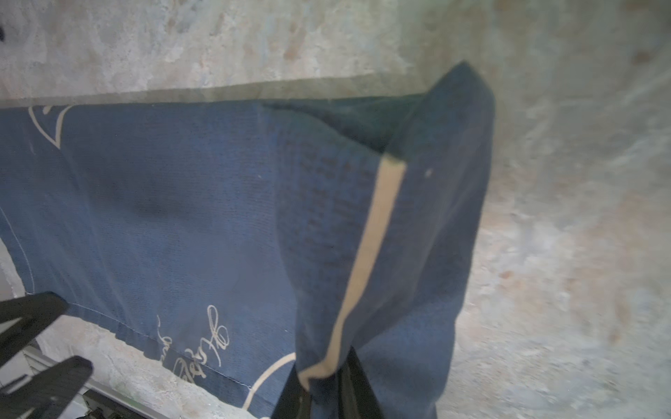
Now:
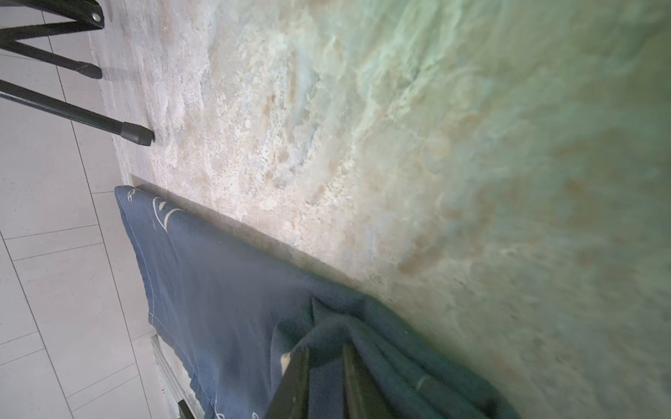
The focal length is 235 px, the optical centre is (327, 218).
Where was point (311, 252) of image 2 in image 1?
[220, 81]
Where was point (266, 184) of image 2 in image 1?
[170, 33]
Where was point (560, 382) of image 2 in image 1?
[367, 81]
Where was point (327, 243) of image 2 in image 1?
[232, 65]
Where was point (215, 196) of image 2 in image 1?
[110, 75]
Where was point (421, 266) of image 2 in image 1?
[296, 47]
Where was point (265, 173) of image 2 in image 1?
[167, 22]
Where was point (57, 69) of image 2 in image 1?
out of view
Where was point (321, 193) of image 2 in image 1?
[221, 20]
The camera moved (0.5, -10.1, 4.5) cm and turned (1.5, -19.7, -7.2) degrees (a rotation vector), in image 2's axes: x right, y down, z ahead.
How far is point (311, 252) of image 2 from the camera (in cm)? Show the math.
Match in image 1: (220, 81)
Lens distortion: small, but non-square pixels can throw off triangulation
Depth by eye: about 12.4 cm
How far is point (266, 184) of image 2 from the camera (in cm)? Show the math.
Match in image 1: (170, 33)
Lens distortion: small, but non-square pixels can throw off triangulation
Depth by eye: about 13.9 cm
